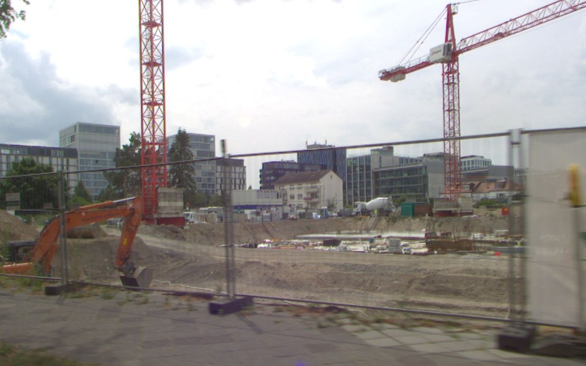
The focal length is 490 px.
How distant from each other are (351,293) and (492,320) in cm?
723

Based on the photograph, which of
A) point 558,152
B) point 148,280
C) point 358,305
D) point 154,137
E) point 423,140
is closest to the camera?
point 558,152

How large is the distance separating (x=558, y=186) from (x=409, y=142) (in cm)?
146

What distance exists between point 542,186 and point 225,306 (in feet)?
65.5

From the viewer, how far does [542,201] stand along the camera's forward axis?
4786mm

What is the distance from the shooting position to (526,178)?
15.6ft

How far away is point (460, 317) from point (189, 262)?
19.2 m

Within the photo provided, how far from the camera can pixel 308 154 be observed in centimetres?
589

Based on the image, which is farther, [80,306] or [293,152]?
[80,306]

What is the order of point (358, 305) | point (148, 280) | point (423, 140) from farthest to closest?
1. point (148, 280)
2. point (358, 305)
3. point (423, 140)

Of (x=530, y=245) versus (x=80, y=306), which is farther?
(x=80, y=306)

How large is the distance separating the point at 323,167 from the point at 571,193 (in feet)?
8.21

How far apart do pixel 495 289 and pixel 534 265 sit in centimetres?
2150

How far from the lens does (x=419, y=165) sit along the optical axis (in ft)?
17.3

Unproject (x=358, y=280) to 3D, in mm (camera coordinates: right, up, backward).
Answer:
(3660, -5365, -27970)

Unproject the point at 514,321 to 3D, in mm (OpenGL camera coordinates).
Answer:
(9331, -5651, -21070)

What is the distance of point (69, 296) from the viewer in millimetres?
7559

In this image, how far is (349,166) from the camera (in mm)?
5726

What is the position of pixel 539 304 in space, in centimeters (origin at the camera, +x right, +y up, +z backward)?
(233, -111, -476)

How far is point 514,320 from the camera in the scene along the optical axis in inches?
834

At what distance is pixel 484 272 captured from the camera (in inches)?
1028

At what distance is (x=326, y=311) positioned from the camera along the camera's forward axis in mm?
21921

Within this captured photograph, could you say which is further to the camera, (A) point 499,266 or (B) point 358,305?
(A) point 499,266
